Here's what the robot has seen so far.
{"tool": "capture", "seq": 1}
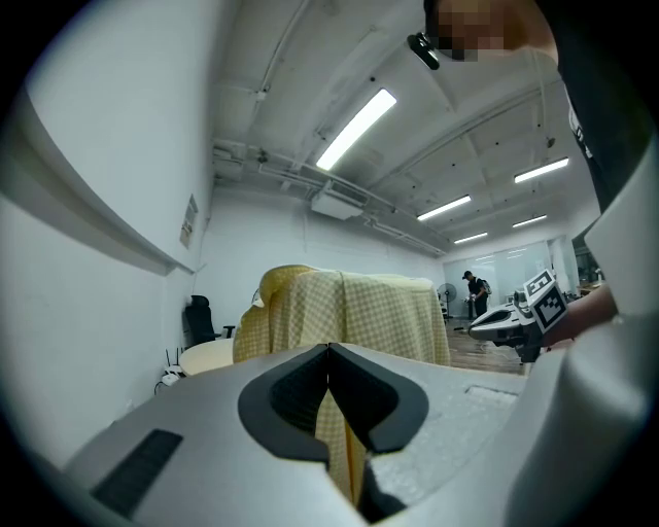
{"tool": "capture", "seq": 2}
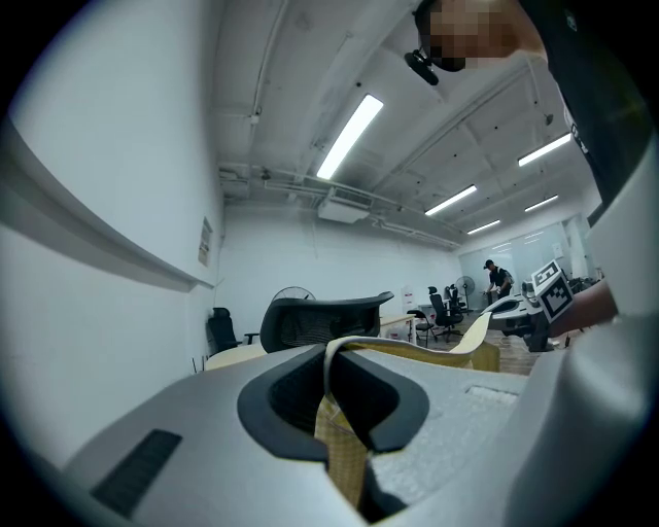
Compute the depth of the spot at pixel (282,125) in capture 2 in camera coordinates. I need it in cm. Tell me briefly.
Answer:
It's 159 centimeters away.
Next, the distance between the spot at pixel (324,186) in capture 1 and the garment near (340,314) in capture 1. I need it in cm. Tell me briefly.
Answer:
My estimate is 289 centimeters.
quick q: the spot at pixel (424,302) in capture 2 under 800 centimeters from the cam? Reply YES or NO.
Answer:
YES
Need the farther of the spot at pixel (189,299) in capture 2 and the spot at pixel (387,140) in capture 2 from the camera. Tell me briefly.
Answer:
The spot at pixel (387,140) in capture 2 is deeper.
